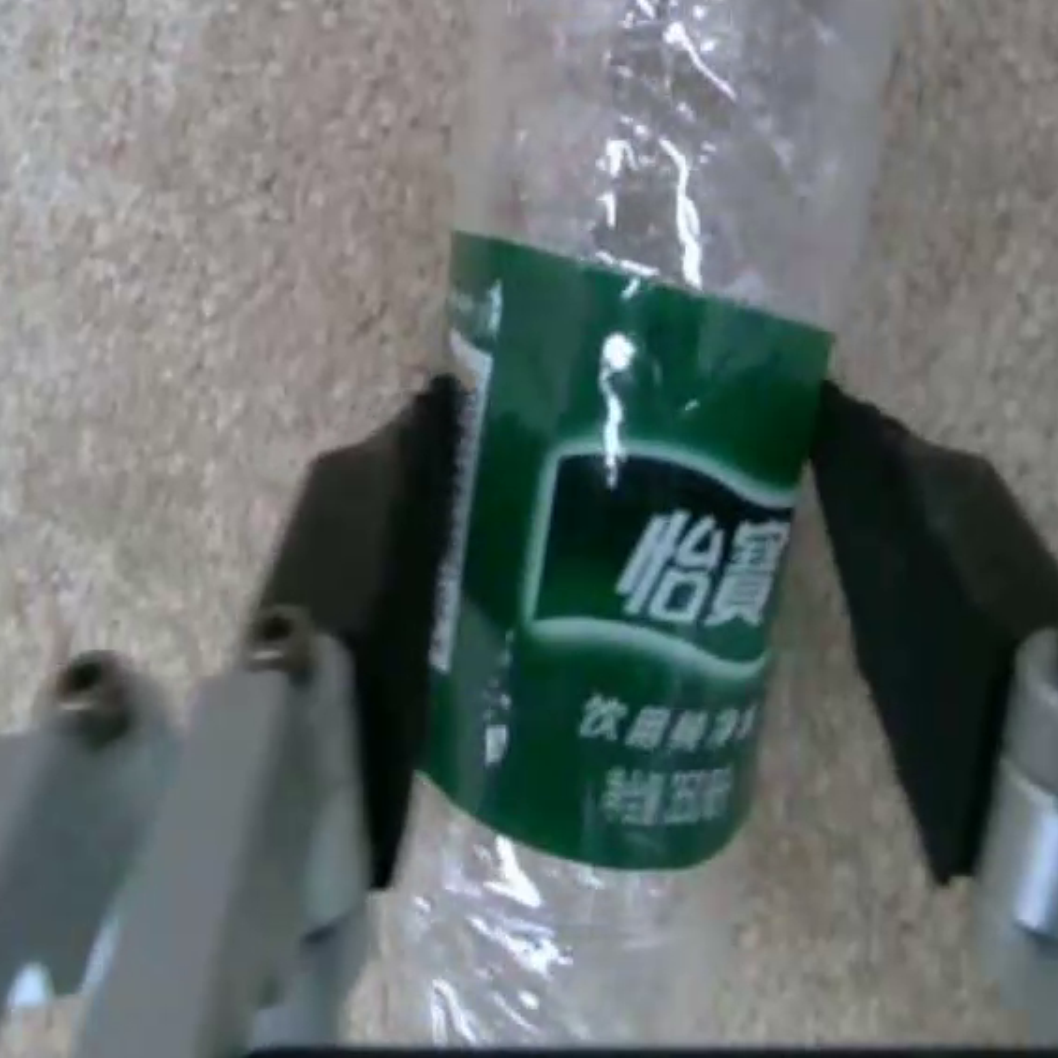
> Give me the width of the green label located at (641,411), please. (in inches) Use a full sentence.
The real-world width of the green label located at (641,411) is close to 1.7 inches.
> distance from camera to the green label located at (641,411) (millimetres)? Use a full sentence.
The camera is separated from the green label located at (641,411) by 113 millimetres.
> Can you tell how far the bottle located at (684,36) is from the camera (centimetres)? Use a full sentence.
The depth of the bottle located at (684,36) is 11.5 centimetres.
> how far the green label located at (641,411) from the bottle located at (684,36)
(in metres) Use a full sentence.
Measured in 3D, the distance from the green label located at (641,411) to the bottle located at (684,36) is 0.036 metres.
